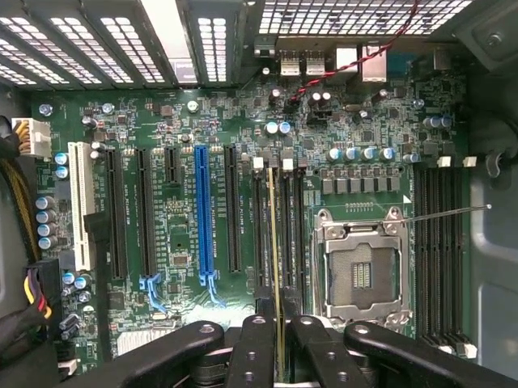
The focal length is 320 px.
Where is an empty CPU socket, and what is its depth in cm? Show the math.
Position in the image: (359, 272)
Edges: (325, 269), (408, 269)
Apparent size = 408 - 325 = 83 px
Actual size: about 6.7 cm
Depth = focal length * actual size / apparent size = 320 * 6.7 / 83 = 25.8 cm
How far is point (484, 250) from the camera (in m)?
0.24
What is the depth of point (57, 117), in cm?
22.2
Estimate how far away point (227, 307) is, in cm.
23.8
